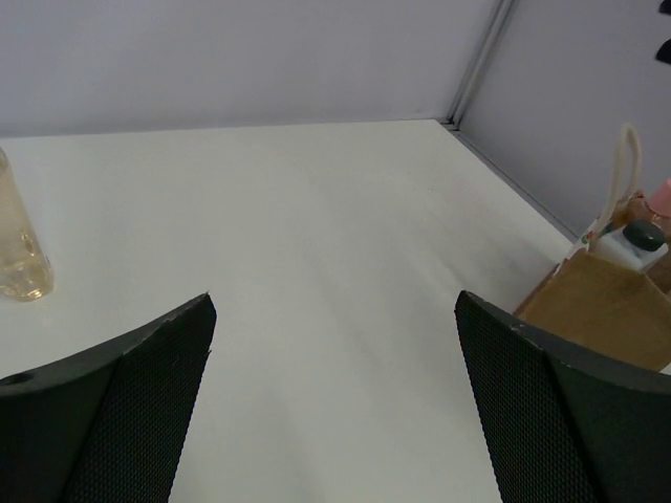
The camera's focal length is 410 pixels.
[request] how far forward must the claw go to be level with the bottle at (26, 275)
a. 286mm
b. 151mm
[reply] b
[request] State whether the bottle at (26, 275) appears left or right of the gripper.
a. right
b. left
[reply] b
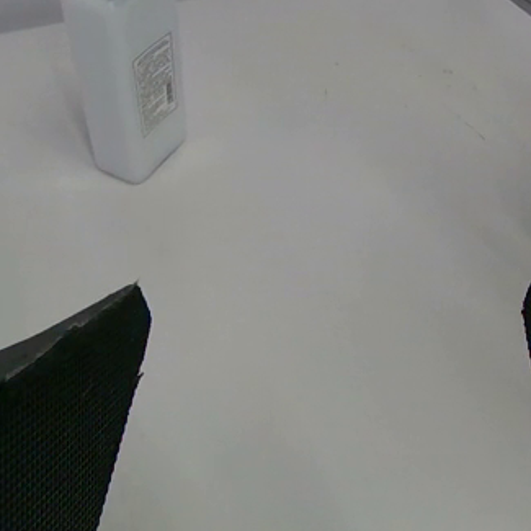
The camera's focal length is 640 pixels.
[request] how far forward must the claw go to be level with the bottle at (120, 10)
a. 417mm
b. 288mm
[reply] b
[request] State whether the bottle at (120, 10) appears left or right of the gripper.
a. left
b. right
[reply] a
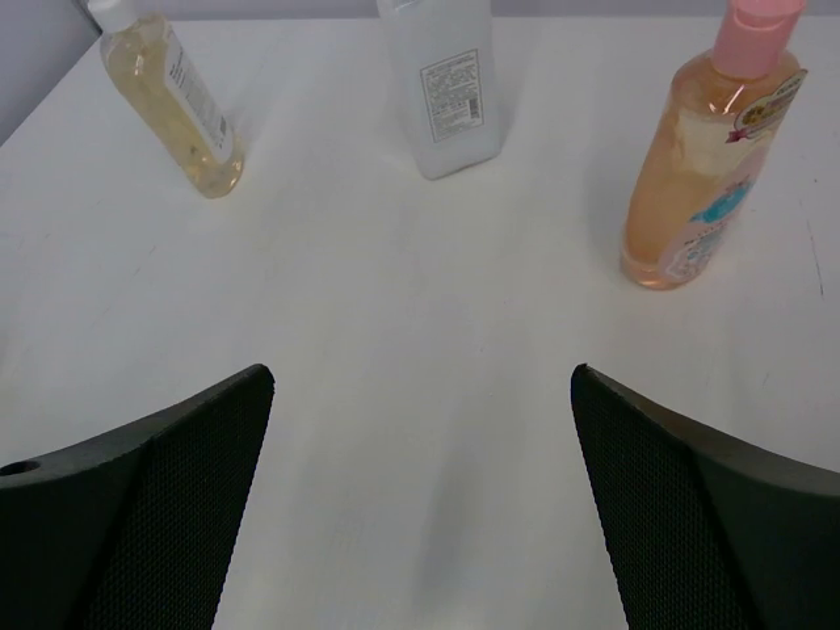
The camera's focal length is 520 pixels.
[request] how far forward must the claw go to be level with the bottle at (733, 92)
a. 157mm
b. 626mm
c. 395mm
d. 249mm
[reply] a
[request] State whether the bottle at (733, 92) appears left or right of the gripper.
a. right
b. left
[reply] a
